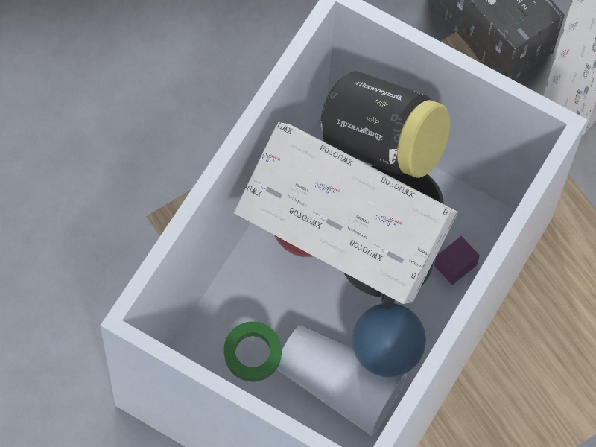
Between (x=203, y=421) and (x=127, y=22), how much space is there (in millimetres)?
476

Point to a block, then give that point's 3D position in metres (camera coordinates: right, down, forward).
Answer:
(457, 260), at (0.151, 0.035, 1.941)

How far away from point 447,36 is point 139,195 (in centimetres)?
35.2

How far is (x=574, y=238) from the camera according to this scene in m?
1.984

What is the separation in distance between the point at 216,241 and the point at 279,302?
0.107m

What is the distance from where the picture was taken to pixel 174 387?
174.2 cm

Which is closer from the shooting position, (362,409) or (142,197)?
(362,409)

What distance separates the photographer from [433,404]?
6.014 feet

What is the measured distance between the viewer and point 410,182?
1.850 metres

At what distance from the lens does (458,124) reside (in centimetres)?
190.2

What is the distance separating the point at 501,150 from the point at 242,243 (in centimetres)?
26.6

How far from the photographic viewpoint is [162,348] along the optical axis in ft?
5.571

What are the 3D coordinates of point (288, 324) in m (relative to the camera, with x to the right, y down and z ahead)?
(-0.009, 0.096, 1.939)

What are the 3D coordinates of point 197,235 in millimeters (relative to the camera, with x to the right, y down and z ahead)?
(-88, 10, 1800)

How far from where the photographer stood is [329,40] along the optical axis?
1.887m

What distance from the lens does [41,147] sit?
200.8 cm

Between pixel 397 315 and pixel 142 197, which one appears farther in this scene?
pixel 142 197

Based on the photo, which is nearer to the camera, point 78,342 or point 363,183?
point 363,183
